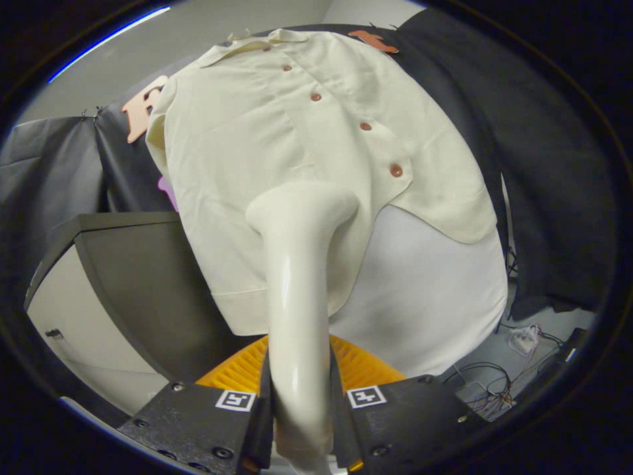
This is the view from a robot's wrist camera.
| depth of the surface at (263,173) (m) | 0.225 |
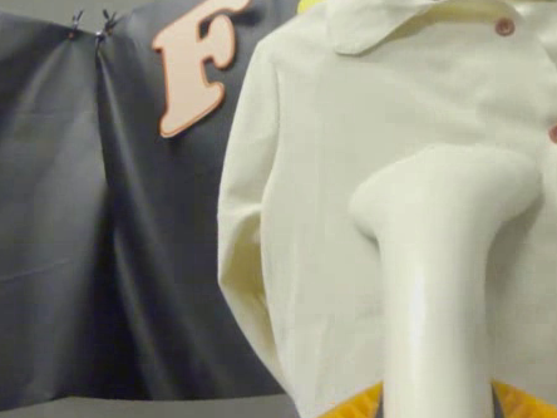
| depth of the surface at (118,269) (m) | 0.733 |
